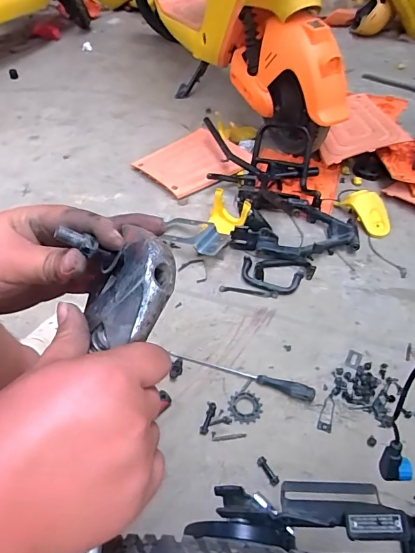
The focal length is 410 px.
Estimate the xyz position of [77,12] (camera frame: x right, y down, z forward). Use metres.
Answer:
(-0.663, -1.350, 2.089)

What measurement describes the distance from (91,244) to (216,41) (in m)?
1.35

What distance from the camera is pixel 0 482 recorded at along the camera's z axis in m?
0.17

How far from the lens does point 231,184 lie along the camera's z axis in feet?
4.13

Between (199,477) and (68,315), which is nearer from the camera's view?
(68,315)

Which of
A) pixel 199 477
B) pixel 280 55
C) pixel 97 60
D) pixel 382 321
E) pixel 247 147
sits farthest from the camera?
pixel 97 60

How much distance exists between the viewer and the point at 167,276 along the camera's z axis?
10.22 inches

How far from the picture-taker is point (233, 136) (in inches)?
57.23

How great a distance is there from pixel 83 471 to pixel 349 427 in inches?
27.38

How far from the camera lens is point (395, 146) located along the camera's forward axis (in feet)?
4.46

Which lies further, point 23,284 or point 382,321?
point 382,321

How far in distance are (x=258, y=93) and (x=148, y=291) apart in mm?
1153

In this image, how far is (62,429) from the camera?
184 mm

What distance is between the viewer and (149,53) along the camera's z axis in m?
2.00

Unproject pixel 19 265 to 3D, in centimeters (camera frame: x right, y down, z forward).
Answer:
(-12.4, -0.8, 26.9)

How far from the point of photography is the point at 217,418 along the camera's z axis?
76.9 centimetres

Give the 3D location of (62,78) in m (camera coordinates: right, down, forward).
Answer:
(-0.638, -0.871, 1.795)

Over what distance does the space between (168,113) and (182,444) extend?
1.30m

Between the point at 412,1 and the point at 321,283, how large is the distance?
1.99m

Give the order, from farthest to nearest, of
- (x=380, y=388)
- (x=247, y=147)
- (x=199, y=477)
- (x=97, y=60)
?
(x=97, y=60) → (x=247, y=147) → (x=380, y=388) → (x=199, y=477)

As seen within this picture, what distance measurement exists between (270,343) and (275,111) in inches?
29.53

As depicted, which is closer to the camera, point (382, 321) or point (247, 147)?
point (382, 321)

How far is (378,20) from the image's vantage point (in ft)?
7.25
